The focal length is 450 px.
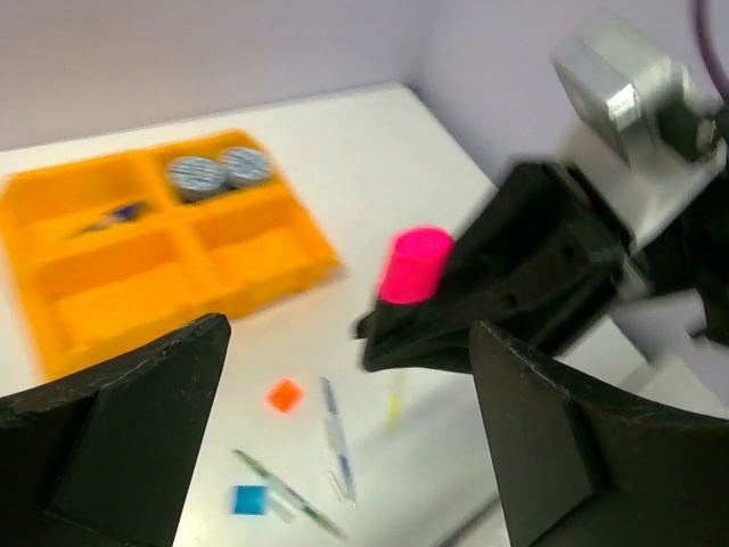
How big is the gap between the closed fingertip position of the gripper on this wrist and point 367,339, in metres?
0.079

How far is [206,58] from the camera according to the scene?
2.147 feet

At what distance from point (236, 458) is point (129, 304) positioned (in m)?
0.223

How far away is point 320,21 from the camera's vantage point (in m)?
0.706

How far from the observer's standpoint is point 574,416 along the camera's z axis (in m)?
0.077

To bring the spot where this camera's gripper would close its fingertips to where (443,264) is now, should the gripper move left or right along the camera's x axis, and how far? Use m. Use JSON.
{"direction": "right", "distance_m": 0.039}

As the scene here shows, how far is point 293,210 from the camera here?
623 mm

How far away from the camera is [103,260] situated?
0.500 m

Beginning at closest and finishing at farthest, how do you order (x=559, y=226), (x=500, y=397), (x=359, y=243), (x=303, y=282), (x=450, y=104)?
(x=500, y=397) < (x=559, y=226) < (x=303, y=282) < (x=359, y=243) < (x=450, y=104)

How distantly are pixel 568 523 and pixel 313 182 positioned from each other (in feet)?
2.225

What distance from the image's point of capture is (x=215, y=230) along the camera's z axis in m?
0.566

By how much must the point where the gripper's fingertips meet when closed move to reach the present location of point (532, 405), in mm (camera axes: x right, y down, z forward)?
(42, 11, -54)

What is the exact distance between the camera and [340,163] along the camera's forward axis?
758 mm

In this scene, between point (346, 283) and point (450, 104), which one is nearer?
point (346, 283)

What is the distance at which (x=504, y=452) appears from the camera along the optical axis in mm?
114

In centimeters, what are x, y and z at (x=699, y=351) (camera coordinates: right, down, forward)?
(50.5, 11.1, 66.5)

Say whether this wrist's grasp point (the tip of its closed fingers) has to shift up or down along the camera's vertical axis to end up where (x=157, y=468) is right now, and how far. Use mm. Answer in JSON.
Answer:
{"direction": "down", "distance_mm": 28}

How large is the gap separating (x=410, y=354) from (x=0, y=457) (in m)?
0.182

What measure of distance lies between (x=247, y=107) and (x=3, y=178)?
0.368 metres

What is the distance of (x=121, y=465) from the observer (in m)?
0.087

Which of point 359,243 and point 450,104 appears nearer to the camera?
point 359,243

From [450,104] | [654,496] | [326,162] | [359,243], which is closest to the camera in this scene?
[654,496]

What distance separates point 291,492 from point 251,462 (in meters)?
0.053

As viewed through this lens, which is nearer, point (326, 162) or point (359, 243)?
point (359, 243)

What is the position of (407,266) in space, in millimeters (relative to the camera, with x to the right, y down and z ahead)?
(17, -5, 177)

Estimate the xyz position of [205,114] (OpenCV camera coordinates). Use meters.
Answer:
(-0.262, -0.268, 0.732)

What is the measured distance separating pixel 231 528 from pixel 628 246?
436 mm
